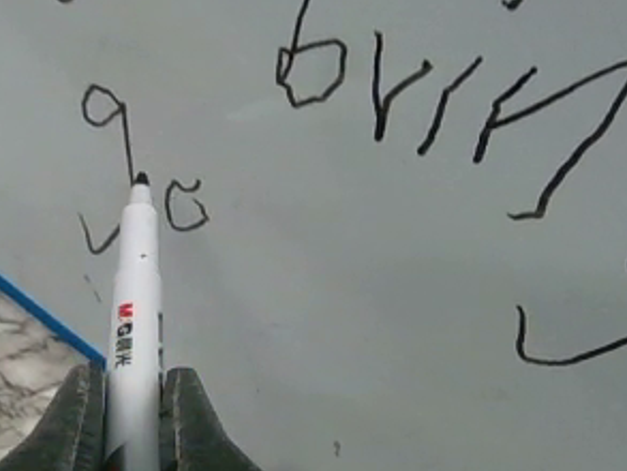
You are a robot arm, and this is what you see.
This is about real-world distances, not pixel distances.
Q: The spot at (486, 298) is how far from the spot at (219, 54)?
A: 2.9 inches
Q: I need to know which of the spot at (384, 135) and the spot at (309, 467) is farther from the camera.
A: the spot at (309, 467)
Q: distance camera the spot at (486, 298)
A: 6.9 inches
Q: From this vantage point, how far off is the spot at (429, 350)?
A: 7.5 inches
Q: Give the depth of the spot at (610, 446) relative to the camera.
A: 7.1 inches
Q: What's the depth to the spot at (219, 54)?
A: 6.9 inches
Q: So how far away from us is the spot at (60, 11) in this picture?
A: 7.4 inches
